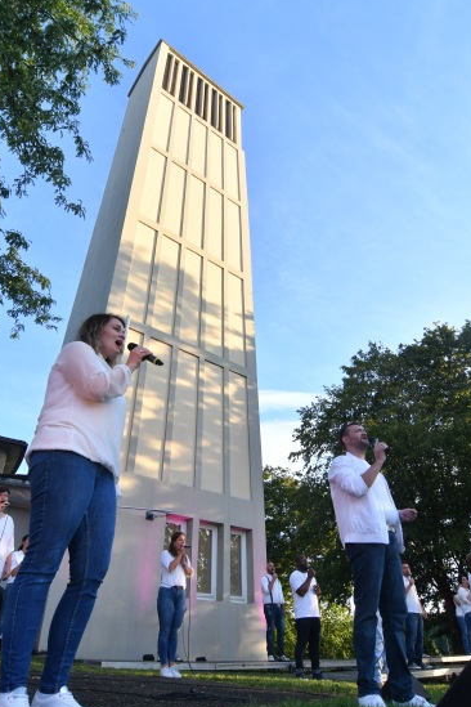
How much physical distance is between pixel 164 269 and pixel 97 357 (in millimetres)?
14433

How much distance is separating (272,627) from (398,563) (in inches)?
417

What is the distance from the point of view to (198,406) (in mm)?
15916

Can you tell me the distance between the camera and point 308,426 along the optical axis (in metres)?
24.6

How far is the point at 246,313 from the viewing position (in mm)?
18891

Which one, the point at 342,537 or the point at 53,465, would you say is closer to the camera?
the point at 53,465

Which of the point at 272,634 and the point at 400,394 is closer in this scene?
the point at 272,634

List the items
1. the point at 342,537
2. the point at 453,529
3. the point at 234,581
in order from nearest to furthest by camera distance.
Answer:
1. the point at 342,537
2. the point at 234,581
3. the point at 453,529

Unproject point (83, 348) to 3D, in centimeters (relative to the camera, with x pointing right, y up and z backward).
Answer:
(-75, 3, -277)

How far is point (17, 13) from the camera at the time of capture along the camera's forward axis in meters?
8.30

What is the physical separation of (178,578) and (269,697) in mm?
3863

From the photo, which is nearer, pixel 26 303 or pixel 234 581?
pixel 26 303

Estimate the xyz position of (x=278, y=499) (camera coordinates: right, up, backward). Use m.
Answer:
(2.46, -8.33, -32.37)

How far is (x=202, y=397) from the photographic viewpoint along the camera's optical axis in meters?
16.2

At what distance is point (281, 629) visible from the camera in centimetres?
1282

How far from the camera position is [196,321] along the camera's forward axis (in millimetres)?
17147

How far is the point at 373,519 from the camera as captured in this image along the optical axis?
3899 millimetres

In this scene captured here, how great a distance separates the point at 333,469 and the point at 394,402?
1919 cm

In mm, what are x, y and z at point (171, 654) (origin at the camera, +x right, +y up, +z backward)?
(-879, -4153, -7731)

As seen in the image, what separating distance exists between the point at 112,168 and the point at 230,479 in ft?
42.1

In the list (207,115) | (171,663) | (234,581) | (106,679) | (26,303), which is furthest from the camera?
(207,115)

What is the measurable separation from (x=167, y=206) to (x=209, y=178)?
114 inches

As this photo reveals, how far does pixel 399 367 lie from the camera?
24.3 m
